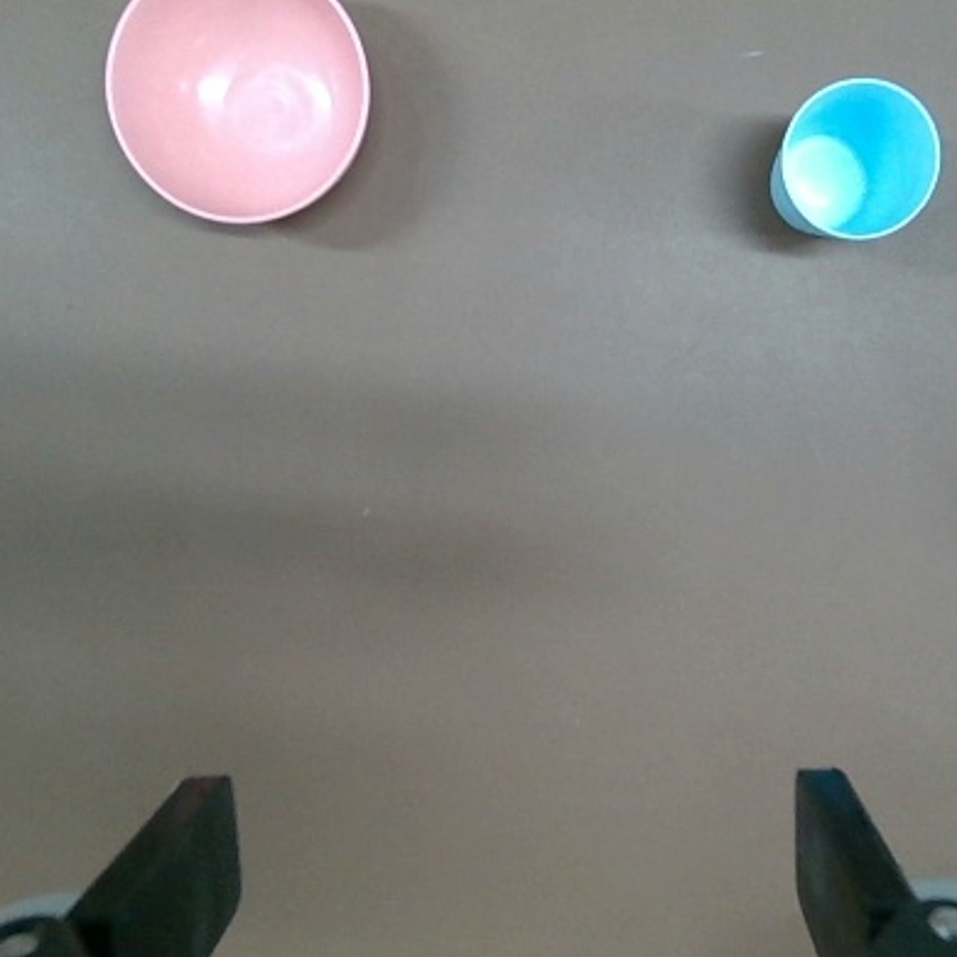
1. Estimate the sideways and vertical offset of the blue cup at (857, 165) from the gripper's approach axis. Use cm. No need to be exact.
Right by 17 cm, up by 17 cm
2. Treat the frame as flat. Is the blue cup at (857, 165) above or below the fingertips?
Above
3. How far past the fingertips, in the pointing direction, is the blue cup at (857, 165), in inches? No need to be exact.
15 in
